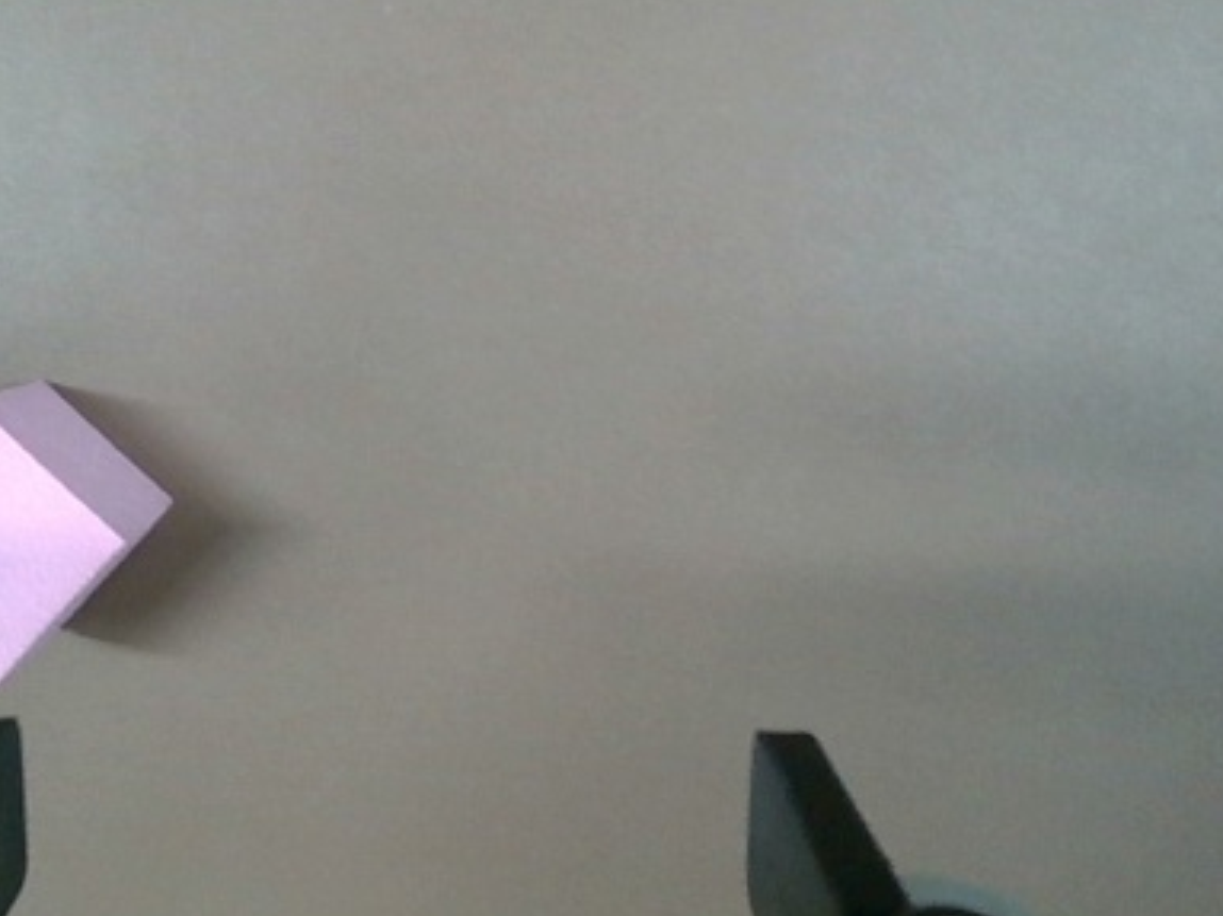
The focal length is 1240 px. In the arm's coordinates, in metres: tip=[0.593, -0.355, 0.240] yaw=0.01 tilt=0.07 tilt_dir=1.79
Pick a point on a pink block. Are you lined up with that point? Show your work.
Pink block: at (20, 505)
Spot straight below the gripper: (449, 502)
Offset right in the image: about -0.120 m
Offset up in the image: about 0.010 m
Image right, in the arm's axes = (cos(yaw), sin(yaw)) = (cos(0.01), sin(0.01)) = (1.000, 0.010)
Image up, in the arm's axes = (-sin(yaw), cos(yaw)) = (-0.010, 1.000)
Move = offset right * image right + offset up * image up = -0.120 * (1.000, 0.010) + 0.010 * (-0.010, 1.000) = (-0.120, 0.009) m
Target = tip + move = (0.593, -0.355) + (-0.120, 0.009) = (0.473, -0.346) m
Distance to move = sqrt((-0.120)^2 + 0.009^2) = 0.120 m
Lined up (within 0.02 m)? 0.120 >= 0.02, so no
